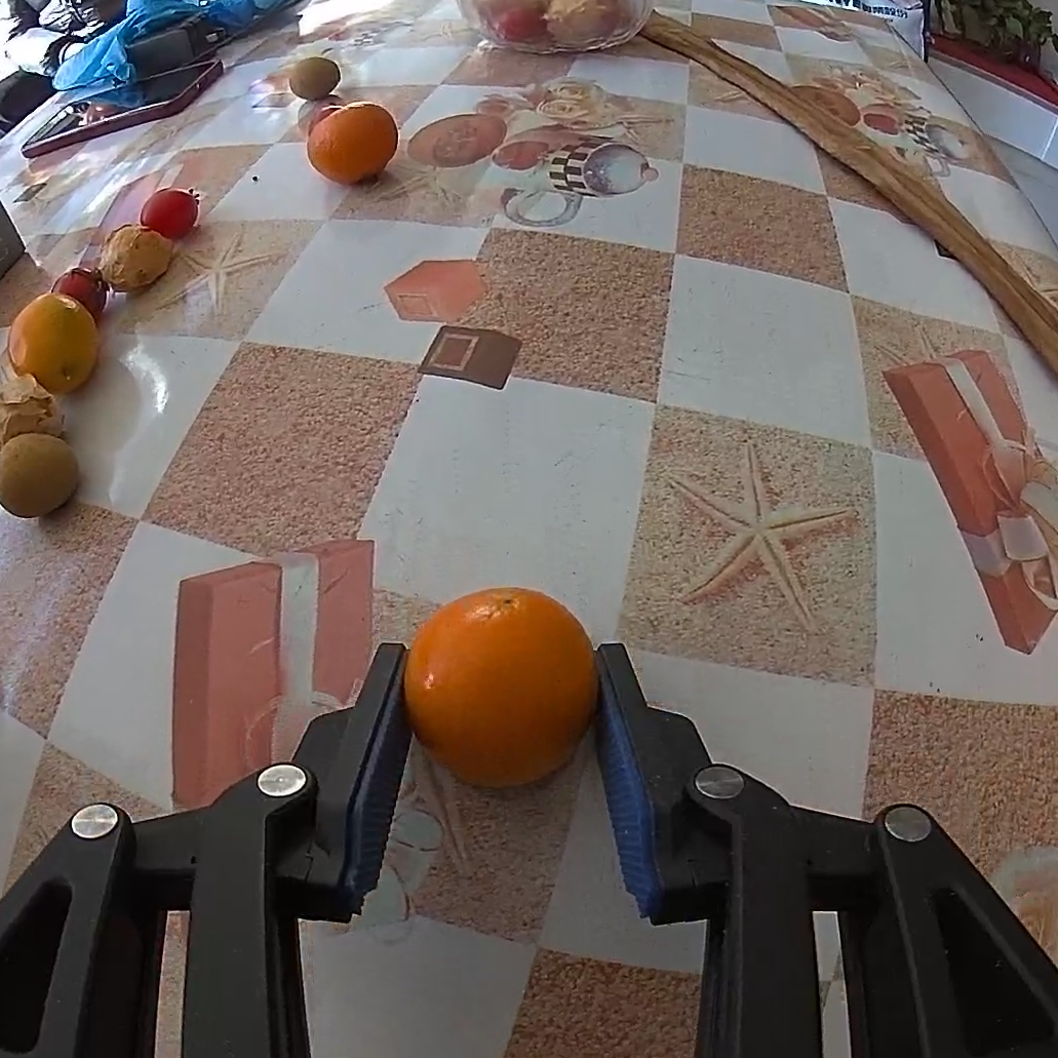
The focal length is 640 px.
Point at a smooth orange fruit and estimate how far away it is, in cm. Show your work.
Location: (503, 670)
Endpoints: (404, 687), (596, 687)
Size in the image = 596 - 404 = 192 px
Actual size: about 3.3 cm
Distance = focal length * actual size / size in the image = 640 * 3.3 / 192 = 11.0 cm
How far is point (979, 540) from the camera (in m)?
0.13
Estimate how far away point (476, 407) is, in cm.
16.3
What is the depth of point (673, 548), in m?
0.14
